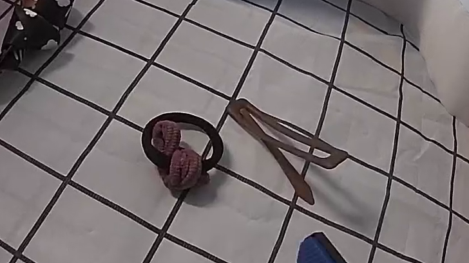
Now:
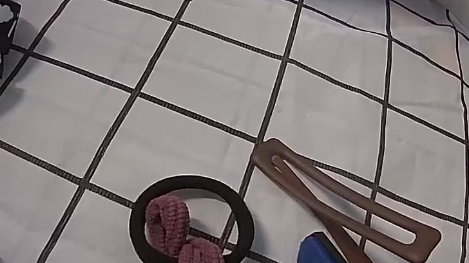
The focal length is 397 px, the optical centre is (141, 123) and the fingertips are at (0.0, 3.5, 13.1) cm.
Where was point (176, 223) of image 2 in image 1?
[172, 138]
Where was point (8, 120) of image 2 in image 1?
[61, 72]
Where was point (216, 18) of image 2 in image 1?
[210, 18]
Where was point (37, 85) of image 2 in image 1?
[82, 52]
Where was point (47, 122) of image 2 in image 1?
[89, 75]
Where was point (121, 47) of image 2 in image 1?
[142, 32]
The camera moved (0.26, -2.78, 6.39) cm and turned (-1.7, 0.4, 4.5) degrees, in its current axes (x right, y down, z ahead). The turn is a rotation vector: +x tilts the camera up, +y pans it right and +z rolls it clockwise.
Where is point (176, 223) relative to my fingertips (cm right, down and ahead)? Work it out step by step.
In image 1: (172, 138)
Lens distortion: small
With the camera's turn undone = (172, 138) rotated by (1.7, -0.4, -4.5) degrees = (170, 124)
Shift in y = 124 - 223 = -99 px
Pixels from centre = 124 - 123 = 1 px
Depth = (focal length × move down - pixels from centre × move ahead) / shift = (397 × (-2.78) - 1 × 6.39) / (-99) = (-1103.66 - 6.39) / (-99) = -1110.05 / (-99) = 11.2 cm
Right of the camera = (x - centre x) × depth / focal length = (176 - 141) × 11.2 / 397 = 1.0 cm
Down from the camera = (y - centre y) × depth / focal length = (223 - 123) × 11.2 / 397 = 2.8 cm
From the fingertips = (right, down, depth) - fingertips = (1.0, 2.8, 11.2) - (0.0, 3.5, 13.1) = (1.0, -0.7, -1.9) cm
Is that point where the fingertips would close? maybe
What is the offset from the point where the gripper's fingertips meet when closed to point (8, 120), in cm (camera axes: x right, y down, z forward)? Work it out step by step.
In image 1: (61, 72)
Lens distortion: small
With the camera's turn undone = (61, 72) rotated by (1.7, -0.4, -4.5) degrees = (54, 66)
Shift in y = 66 - 120 = -54 px
Pixels from centre = 66 - 123 = -57 px
Depth = (focal length × move down - pixels from centre × move ahead) / shift = (397 × (-2.78) - (-57) × 6.39) / (-54) = (-1103.66 - (-364.23)) / (-54) = -739.43 / (-54) = 13.7 cm
Right of the camera = (x - centre x) × depth / focal length = (8 - 141) × 13.7 / 397 = -4.6 cm
Down from the camera = (y - centre y) × depth / focal length = (120 - 123) × 13.7 / 397 = -0.1 cm
From the fingertips = (right, down, depth) - fingertips = (-4.6, -0.1, 13.7) - (0.0, 3.5, 13.1) = (-4.6, -3.6, 0.6) cm
Is that point where the fingertips would close? no
